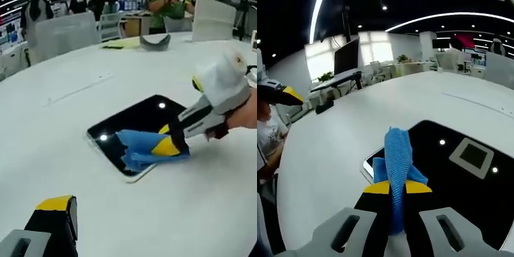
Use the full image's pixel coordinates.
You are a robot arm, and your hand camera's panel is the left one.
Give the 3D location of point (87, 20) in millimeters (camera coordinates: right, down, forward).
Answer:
(-339, -761, 1012)

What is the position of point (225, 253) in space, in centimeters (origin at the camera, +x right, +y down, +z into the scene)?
(12.0, 17.6, 15.3)

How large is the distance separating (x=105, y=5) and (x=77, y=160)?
14.043ft

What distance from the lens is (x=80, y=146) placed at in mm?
338

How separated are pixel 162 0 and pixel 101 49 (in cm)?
89.0

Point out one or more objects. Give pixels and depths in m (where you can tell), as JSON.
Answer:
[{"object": "blue cleaning cloth", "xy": [142, 149], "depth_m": 0.279}, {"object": "dark rectangular mirror", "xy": [142, 116]}, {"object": "table", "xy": [15, 146]}]

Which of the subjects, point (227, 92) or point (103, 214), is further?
point (103, 214)

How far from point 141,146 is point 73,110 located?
0.835 feet

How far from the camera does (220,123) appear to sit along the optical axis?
21.0 cm

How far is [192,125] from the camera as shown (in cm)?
24.2

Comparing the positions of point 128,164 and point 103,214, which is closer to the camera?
point 103,214

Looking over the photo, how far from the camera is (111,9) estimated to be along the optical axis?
10.878 ft

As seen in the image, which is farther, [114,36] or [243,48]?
[114,36]

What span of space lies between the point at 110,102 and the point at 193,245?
1.257 ft

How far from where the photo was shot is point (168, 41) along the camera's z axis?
824 mm

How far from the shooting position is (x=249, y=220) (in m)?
0.179

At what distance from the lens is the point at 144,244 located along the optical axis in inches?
7.37

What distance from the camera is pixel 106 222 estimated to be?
0.714ft
